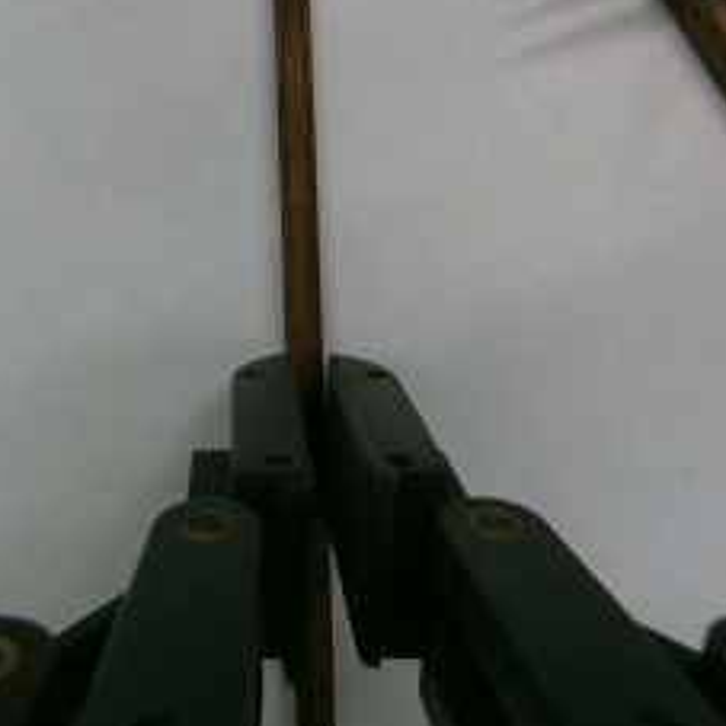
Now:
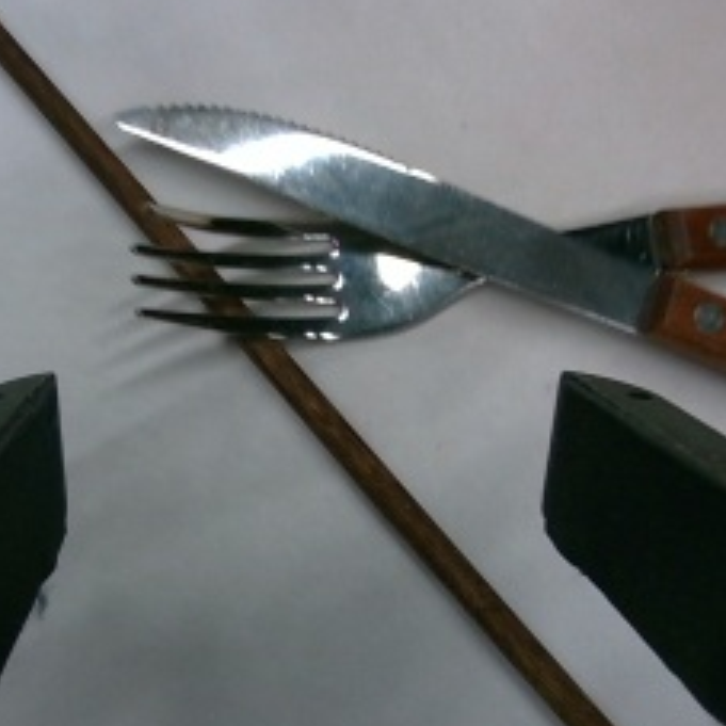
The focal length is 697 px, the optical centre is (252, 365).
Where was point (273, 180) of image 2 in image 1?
out of view
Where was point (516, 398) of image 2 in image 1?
out of view
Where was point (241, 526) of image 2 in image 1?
[647, 233]
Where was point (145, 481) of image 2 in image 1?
[543, 172]
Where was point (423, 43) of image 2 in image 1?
out of view
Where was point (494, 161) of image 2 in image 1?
out of view
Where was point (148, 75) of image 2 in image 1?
out of view
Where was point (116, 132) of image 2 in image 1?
out of view
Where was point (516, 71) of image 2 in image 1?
out of view
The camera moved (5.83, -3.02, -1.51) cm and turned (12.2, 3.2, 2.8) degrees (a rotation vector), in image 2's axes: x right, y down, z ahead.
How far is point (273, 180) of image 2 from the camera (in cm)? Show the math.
Match in image 1: out of view, so can't triangulate
Depth by eye ≈ 13.3 cm
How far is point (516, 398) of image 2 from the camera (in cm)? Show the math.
Match in image 1: out of view, so can't triangulate
Depth by eye ≈ 13.9 cm
